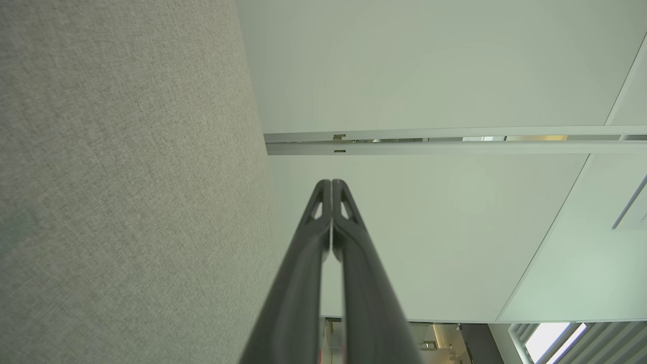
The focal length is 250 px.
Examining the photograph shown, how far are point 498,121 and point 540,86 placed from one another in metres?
0.127

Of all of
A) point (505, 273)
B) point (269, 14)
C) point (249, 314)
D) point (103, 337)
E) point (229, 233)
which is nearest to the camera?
point (103, 337)

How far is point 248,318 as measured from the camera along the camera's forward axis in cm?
33.5

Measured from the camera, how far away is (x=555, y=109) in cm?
65.3

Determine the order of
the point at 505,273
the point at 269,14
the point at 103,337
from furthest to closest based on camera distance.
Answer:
1. the point at 505,273
2. the point at 269,14
3. the point at 103,337

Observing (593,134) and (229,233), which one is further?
(593,134)

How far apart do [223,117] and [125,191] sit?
0.150 meters

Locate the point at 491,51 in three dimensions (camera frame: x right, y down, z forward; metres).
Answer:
(0.410, -0.299, 0.593)

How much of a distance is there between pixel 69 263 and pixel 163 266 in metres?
0.070

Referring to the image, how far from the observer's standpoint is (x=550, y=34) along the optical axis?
56.4 cm

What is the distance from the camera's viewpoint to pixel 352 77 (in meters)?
0.642

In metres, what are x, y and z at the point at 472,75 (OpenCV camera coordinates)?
(0.379, -0.252, 0.623)

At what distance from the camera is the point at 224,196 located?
0.285 meters

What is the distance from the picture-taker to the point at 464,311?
1160 millimetres

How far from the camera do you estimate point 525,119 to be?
2.205 ft

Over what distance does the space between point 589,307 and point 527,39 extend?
1.399m

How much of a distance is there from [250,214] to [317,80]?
43.5 cm

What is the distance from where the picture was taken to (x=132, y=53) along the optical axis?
16.7 cm

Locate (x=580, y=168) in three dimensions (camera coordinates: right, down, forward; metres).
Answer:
(0.806, -0.014, 0.743)

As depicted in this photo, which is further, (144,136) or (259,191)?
(259,191)

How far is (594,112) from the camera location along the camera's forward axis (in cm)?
64.9

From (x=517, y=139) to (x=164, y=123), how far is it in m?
0.866

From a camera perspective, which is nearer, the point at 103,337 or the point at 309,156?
the point at 103,337
